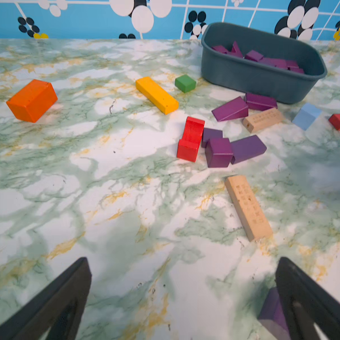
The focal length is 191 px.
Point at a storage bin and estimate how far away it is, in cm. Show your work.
Location: (250, 77)
Edges: (202, 48), (319, 80)
Size in the image = sqrt((319 - 202)^2 + (80 - 48)^2) = 121 px
Physical size: about 21.2 cm
Distance = focal length * physical size / size in the image = 191 * 21.2 / 121 = 33.5 cm
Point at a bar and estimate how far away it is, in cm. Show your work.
Location: (259, 101)
Edges: (245, 99), (277, 106)
Size in the image = sqrt((277 - 245)^2 + (106 - 99)^2) = 33 px
Physical size: about 6.0 cm
Distance = focal length * physical size / size in the image = 191 * 6.0 / 33 = 34.7 cm
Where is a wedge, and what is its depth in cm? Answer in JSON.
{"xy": [230, 108], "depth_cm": 34.1}
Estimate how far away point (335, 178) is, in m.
0.29
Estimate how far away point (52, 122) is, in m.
0.29
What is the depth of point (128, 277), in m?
0.19
